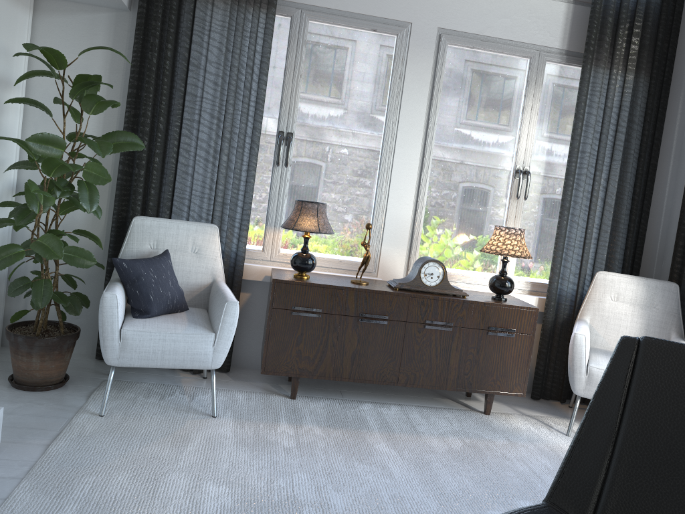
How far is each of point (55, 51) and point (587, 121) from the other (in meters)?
2.79

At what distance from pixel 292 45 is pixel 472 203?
1.39 meters

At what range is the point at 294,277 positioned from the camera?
3042 mm

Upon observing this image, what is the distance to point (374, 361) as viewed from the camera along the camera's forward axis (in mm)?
3011

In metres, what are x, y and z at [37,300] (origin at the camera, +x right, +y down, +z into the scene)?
(-1.31, 0.29, 2.54)

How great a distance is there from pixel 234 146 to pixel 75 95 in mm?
856

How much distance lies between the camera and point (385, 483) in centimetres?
223

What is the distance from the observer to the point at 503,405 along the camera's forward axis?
11.0ft

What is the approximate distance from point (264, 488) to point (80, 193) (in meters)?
1.45

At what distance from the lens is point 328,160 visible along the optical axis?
3.41 metres

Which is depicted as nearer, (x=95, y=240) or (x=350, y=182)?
(x=95, y=240)

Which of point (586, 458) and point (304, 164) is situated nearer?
point (586, 458)

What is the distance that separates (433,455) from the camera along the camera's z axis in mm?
2554

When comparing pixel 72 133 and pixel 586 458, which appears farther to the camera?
pixel 72 133

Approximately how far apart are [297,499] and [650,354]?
1249mm

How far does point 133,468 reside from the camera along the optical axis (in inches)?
82.8

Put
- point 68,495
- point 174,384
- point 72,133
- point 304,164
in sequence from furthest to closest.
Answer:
point 304,164
point 174,384
point 72,133
point 68,495

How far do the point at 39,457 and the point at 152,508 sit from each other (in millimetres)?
538

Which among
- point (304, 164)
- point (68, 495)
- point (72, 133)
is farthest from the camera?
point (304, 164)

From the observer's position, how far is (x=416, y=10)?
3.39m

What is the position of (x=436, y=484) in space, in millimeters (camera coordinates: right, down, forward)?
(362, 966, 2282)

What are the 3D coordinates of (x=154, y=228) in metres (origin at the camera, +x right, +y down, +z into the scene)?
(-0.95, -0.02, 2.99)

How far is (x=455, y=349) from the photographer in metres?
3.06
